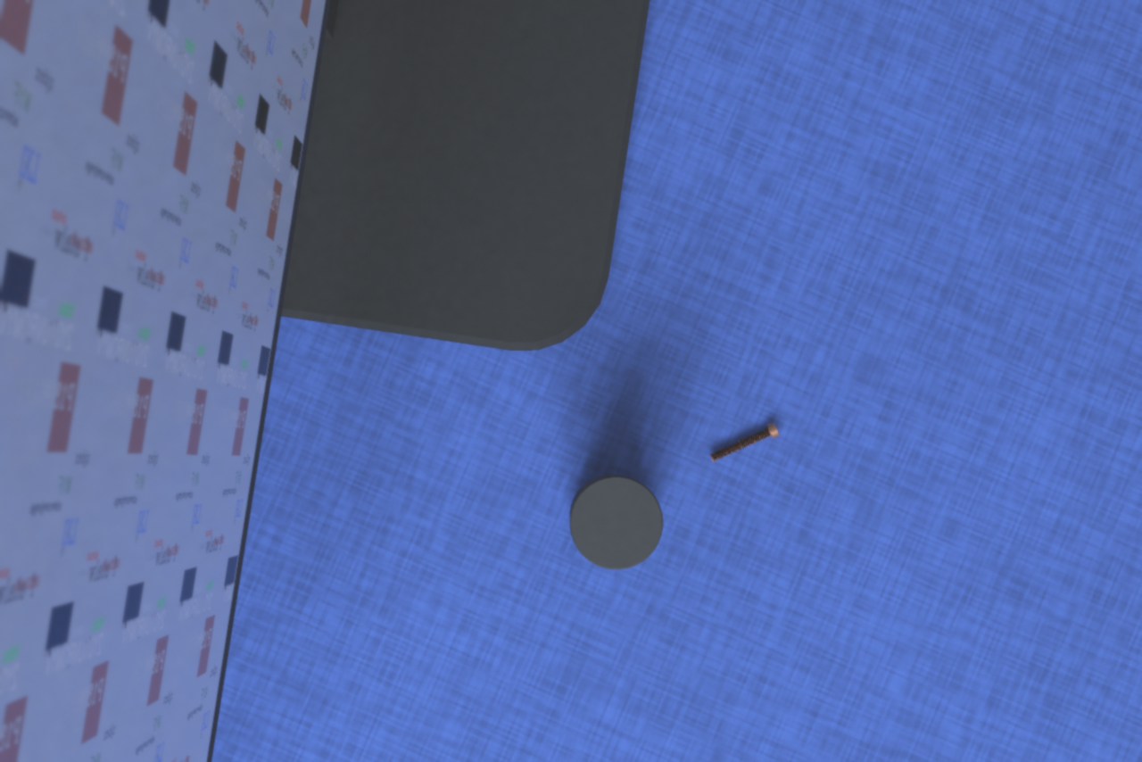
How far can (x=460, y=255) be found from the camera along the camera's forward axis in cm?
55.4

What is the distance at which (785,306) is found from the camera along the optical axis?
22.20 inches

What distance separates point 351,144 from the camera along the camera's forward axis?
55.6cm

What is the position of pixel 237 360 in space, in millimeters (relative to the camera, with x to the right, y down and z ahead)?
(-75, -5, 426)

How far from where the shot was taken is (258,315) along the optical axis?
444mm

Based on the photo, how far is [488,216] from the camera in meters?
0.555

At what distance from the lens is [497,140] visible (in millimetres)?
556

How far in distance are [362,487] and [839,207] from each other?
0.165 metres

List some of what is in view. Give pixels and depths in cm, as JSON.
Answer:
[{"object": "bolt", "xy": [747, 442], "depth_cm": 55.9}]

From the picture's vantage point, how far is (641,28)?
1.831 ft

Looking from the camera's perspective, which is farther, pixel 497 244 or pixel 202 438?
pixel 497 244

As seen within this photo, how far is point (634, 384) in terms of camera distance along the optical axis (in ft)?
1.847

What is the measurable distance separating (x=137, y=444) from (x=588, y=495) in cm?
18.0

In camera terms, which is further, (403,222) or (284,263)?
(403,222)

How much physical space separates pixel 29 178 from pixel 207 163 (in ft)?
0.363

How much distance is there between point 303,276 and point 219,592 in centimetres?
13.4

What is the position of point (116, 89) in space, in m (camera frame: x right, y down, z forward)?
(-0.070, -0.045, 0.291)

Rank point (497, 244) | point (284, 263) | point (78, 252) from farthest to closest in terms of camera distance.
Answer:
point (497, 244) → point (284, 263) → point (78, 252)
